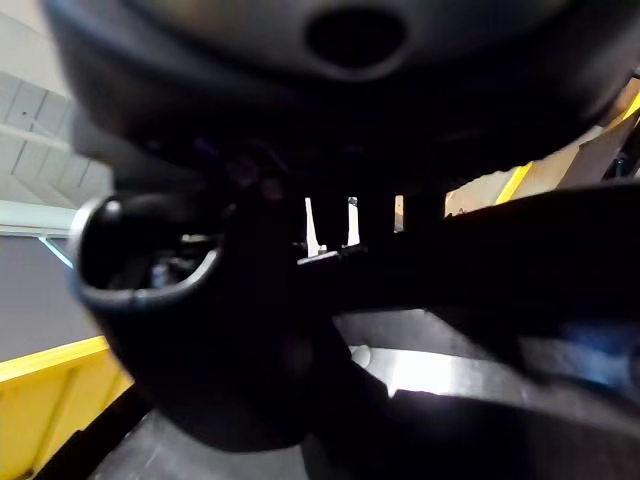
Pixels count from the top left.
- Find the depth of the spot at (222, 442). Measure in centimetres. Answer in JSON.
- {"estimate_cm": 8.4}
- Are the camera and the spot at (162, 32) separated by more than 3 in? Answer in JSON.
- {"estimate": false}
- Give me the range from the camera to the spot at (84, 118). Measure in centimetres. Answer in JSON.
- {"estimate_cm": 5.9}
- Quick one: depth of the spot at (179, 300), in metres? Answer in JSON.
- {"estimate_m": 0.063}
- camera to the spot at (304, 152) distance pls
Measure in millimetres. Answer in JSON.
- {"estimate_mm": 65}
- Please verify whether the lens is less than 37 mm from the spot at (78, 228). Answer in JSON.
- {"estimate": false}
